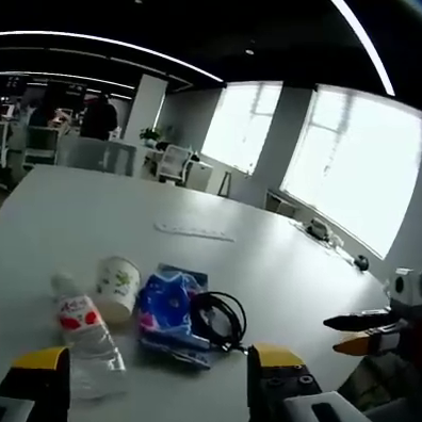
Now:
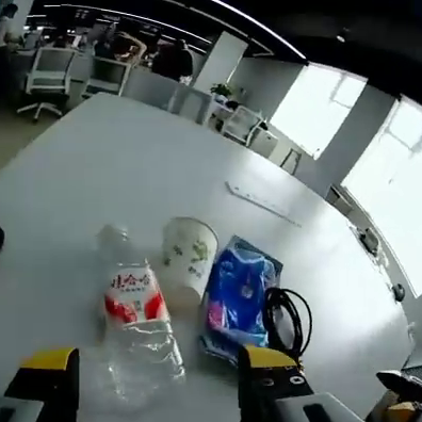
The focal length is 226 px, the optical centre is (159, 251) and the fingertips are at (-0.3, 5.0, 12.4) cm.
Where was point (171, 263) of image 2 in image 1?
[102, 291]
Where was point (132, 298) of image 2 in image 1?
[76, 314]
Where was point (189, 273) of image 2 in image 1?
[115, 294]
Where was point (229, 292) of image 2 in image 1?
[160, 305]
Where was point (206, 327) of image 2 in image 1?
[140, 332]
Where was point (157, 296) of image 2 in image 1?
[93, 311]
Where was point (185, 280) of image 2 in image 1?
[114, 300]
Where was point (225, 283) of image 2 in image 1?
[155, 299]
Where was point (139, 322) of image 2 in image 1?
[82, 329]
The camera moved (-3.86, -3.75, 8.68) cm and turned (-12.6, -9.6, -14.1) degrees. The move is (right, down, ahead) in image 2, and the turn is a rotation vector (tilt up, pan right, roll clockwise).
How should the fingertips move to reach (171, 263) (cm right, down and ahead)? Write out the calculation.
In image 1: (102, 291)
Lens distortion: small
With the camera's turn undone = (102, 291) rotated by (12.6, 9.6, 14.1) degrees = (139, 231)
Shift in x = 139 - 171 = -32 px
Pixels from centre = 139 - 159 = -20 px
Depth = (focal length * move right - pixels from centre * move ahead) / shift = (226 * (-3.86) - (-20) * 8.68) / (-32) = (-872.36 - (-173.6)) / (-32) = -698.76 / (-32) = 21.8 cm
Right of the camera = (x - centre x) * depth / focal length = (171 - 159) * 21.8 / 226 = 1.2 cm
Down from the camera = (y - centre y) * depth / focal length = (263 - 251) * 21.8 / 226 = 1.2 cm
Offset = (right, down, depth) - fingertips = (1.2, 1.2, 21.8) - (-0.3, 5.0, 12.4) = (1.5, -3.8, 9.4) cm
If I closed now, would that point be between the fingertips? no
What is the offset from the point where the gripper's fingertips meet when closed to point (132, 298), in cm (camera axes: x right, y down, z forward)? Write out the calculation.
In image 1: (76, 314)
Lens distortion: small
With the camera's turn undone = (76, 314) rotated by (12.6, 9.6, 14.1) degrees = (112, 246)
Shift in y = 246 - 298 = -52 px
Pixels from centre = 246 - 251 = -5 px
Depth = (focal length * move down - pixels from centre * move ahead) / shift = (226 * (-3.75) - (-5) * 8.68) / (-52) = (-847.5 - (-43.4)) / (-52) = -804.1 / (-52) = 15.5 cm
Right of the camera = (x - centre x) * depth / focal length = (132 - 159) * 15.5 / 226 = -1.9 cm
Down from the camera = (y - centre y) * depth / focal length = (298 - 251) * 15.5 / 226 = 3.2 cm
Offset = (right, down, depth) - fingertips = (-1.9, 3.2, 15.5) - (-0.3, 5.0, 12.4) = (-1.6, -1.8, 3.1) cm
If I closed now, would that point be between the fingertips? no
